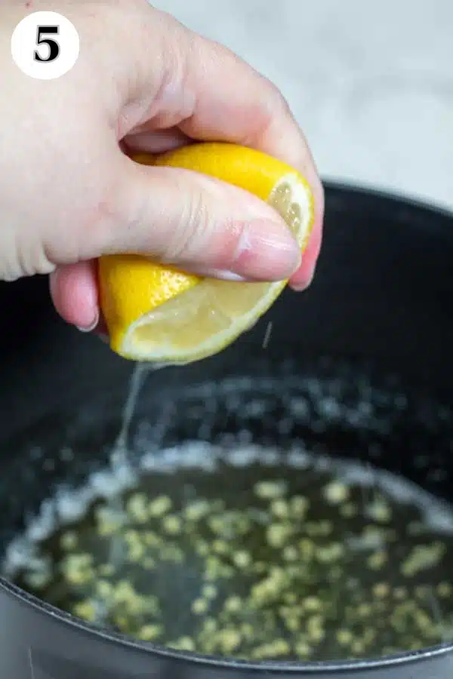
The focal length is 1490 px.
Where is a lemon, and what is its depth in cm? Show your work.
Position in the image: (191, 299)
Edges: (134, 360), (277, 161)
Size in pixels = √((277 − 134)² + (360 − 161)²) = 245 px
Real size ≈ 6.8 cm
Distance = focal length × real size ÷ size in pixels = 1490 × 6.8 ÷ 245 = 41.4 cm
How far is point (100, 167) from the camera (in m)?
0.356
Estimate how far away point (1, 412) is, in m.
0.533
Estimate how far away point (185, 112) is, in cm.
40.6
